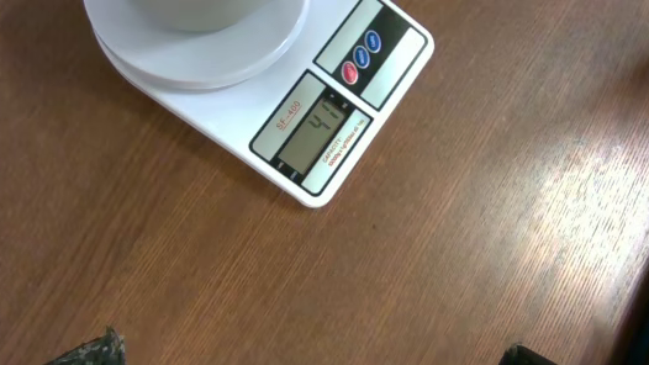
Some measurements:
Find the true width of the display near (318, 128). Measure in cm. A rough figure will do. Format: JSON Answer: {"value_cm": 2}
